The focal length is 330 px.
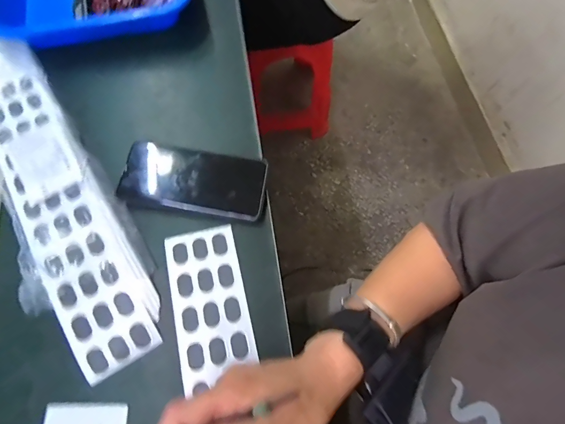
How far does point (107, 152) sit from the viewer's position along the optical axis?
1.215 feet

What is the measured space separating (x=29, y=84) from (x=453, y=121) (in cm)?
127.3

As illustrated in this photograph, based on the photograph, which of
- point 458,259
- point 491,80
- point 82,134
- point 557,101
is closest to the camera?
point 458,259

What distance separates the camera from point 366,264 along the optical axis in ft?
3.536

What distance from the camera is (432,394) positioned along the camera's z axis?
271 mm

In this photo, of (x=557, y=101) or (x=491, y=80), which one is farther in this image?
(x=491, y=80)

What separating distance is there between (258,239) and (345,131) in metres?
0.978

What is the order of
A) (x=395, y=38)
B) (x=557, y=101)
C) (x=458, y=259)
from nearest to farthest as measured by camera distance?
(x=458, y=259) < (x=557, y=101) < (x=395, y=38)

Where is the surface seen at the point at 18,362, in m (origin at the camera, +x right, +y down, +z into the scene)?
(-0.253, 0.144, 0.299)

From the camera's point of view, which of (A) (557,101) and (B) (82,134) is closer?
(B) (82,134)

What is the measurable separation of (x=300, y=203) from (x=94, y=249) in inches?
33.45

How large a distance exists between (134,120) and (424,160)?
105.3 centimetres

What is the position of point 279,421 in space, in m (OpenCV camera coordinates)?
(-0.003, 0.140, 0.218)

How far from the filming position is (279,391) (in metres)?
0.230

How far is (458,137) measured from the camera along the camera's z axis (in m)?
1.230

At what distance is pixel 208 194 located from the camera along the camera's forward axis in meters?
0.366

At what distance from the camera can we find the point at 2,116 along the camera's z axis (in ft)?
1.210

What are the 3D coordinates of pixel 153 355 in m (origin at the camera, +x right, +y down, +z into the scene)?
(-0.122, 0.136, 0.302)

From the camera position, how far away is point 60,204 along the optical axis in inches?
12.93

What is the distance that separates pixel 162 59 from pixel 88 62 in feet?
0.324

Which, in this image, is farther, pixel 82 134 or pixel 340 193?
pixel 340 193

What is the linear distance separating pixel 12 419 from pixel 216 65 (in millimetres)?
440

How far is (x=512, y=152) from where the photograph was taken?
1112 millimetres
